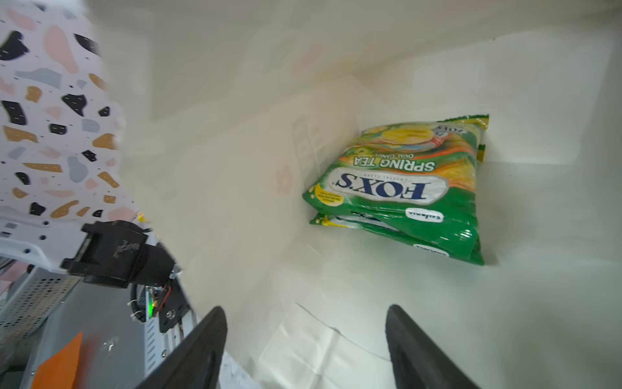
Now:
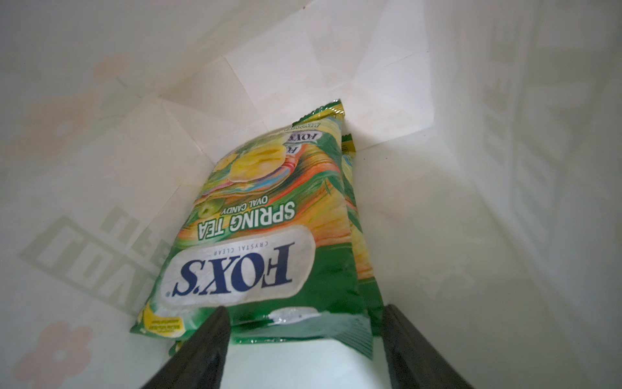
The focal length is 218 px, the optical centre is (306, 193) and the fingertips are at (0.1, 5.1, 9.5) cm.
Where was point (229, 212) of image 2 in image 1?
[380, 156]
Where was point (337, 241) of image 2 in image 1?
[466, 189]
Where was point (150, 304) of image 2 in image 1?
[320, 184]
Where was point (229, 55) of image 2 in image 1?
[417, 58]
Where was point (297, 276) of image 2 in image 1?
[430, 197]
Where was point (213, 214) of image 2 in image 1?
[367, 154]
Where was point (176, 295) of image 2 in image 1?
[337, 185]
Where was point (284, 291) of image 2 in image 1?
[419, 202]
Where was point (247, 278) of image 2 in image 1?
[389, 192]
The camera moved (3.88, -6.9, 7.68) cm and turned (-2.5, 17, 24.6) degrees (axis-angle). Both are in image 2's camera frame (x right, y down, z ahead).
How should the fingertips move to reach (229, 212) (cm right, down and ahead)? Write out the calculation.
Same point in image 1: (380, 156)
Lens distortion: small
Without the rotation = (380, 156) rotated by (2.5, -17, -24.6) degrees = (292, 135)
Parallax in y = 135 - 212 = -77 px
Pixels from centre = 135 - 193 = -58 px
Depth = (focal length * move down - pixels from centre * move ahead) / parallax = (218 * (-6.9) - (-58) * 7.68) / (-77) = (-1504.2 - (-445.44)) / (-77) = -1058.76 / (-77) = 13.8 cm
Right of the camera = (x - centre x) * depth / focal length = (229 - 306) * 13.8 / 218 = -4.9 cm
Down from the camera = (y - centre y) * depth / focal length = (212 - 193) * 13.8 / 218 = 1.2 cm
Offset = (right, down, depth) - fingertips = (-4.9, 1.2, 13.8) - (0.1, 5.1, 9.5) = (-5.0, -3.9, 4.3) cm
If I closed now, would that point be between the fingertips? no
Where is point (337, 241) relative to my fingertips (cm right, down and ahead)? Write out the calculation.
Same point in image 1: (466, 189)
Lens distortion: small
Without the rotation = (466, 189) rotated by (2.5, -17, -24.6) degrees = (369, 136)
Parallax in y = 136 - 241 = -105 px
Pixels from centre = 136 - 193 = -57 px
Depth = (focal length * move down - pixels from centre * move ahead) / parallax = (218 * (-6.9) - (-57) * 7.68) / (-105) = (-1504.2 - (-437.76)) / (-105) = -1066.44 / (-105) = 10.2 cm
Right of the camera = (x - centre x) * depth / focal length = (337 - 306) * 10.2 / 218 = 1.5 cm
Down from the camera = (y - centre y) * depth / focal length = (241 - 193) * 10.2 / 218 = 2.2 cm
Offset = (right, down, depth) - fingertips = (1.5, 2.2, 10.2) - (0.1, 5.1, 9.5) = (1.4, -2.9, 0.7) cm
If I closed now, would that point be between the fingertips? no
